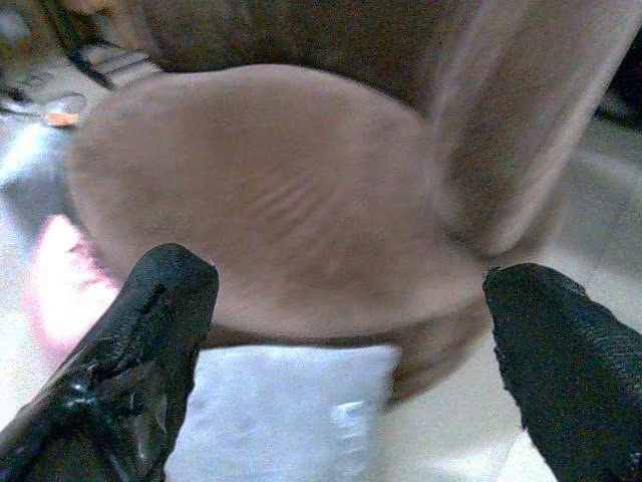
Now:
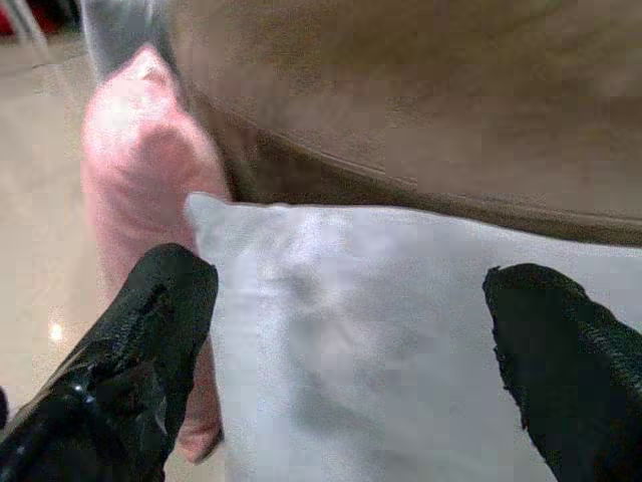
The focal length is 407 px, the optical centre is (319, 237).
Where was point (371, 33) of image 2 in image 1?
[214, 243]
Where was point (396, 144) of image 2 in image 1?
[235, 313]
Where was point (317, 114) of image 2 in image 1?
hidden
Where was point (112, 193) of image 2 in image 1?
hidden
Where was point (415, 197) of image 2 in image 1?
[250, 338]
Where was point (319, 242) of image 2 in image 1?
[203, 382]
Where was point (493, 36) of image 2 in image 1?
[276, 242]
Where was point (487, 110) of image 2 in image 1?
[275, 293]
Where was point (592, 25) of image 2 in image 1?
[325, 226]
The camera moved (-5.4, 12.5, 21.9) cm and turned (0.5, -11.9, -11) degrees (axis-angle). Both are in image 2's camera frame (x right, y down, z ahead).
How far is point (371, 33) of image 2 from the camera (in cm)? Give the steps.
Same point in image 1: (214, 243)
Lens distortion: small
With the camera's turn undone = (214, 243) rotated by (-0.5, 11.9, 11) degrees = (301, 235)
Shift in y = 235 - 33 = 202 px
Pixels from centre = 235 - 237 = -2 px
Depth = (focal length * move down - pixels from centre * move ahead) / shift = (407 * 12.5 - (-2) * 21.9) / 202 = (5087.5 - (-43.8)) / 202 = 5131.3 / 202 = 25.4 cm
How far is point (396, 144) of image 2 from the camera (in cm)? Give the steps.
Same point in image 1: (235, 313)
Lens distortion: small
With the camera's turn undone = (235, 313) rotated by (-0.5, 11.9, 11) degrees = (307, 306)
Shift in y = 306 - 144 = 162 px
Pixels from centre = 306 - 237 = 69 px
Depth = (focal length * move down - pixels from centre * move ahead) / shift = (407 * 12.5 - 69 * 21.9) / 162 = (5087.5 - 1511.1) / 162 = 3576.4 / 162 = 22.1 cm
